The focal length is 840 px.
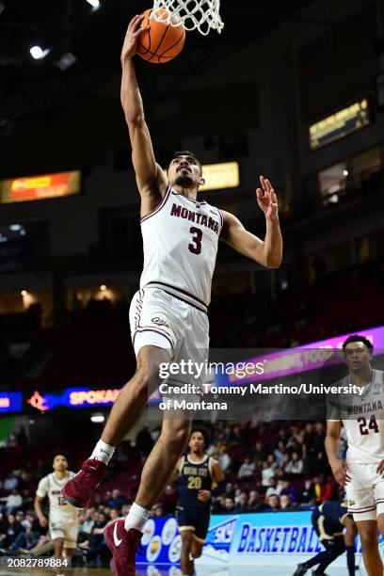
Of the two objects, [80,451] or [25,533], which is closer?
[25,533]

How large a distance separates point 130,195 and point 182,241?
99.2 feet

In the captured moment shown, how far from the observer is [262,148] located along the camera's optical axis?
111 ft

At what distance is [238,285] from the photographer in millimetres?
35125

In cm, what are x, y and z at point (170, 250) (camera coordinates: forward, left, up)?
(557, 14, 25)

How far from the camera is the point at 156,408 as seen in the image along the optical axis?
336 inches

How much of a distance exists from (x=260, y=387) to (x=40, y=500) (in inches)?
263

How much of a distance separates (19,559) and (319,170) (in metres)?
21.9

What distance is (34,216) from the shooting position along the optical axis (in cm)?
3691

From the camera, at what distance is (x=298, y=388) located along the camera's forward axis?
7902 millimetres

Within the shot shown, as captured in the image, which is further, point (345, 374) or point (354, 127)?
point (354, 127)

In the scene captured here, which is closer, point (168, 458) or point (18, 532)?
point (168, 458)

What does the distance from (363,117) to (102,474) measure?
25.9 meters

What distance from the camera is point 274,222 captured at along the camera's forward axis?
229 inches

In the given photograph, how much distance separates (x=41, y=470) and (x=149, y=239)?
68.2 ft

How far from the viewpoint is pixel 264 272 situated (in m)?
34.2

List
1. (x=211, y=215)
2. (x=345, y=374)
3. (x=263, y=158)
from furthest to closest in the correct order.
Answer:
1. (x=263, y=158)
2. (x=345, y=374)
3. (x=211, y=215)

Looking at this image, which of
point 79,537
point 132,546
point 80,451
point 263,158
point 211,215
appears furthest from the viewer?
point 263,158

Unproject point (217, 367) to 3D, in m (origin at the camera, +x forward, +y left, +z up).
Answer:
(6.96, -0.21, -0.66)

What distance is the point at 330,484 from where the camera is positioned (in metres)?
13.7

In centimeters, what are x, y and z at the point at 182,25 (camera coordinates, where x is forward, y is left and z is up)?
(601, 7, 188)

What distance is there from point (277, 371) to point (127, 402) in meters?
4.25

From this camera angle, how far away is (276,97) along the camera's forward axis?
33.3 m
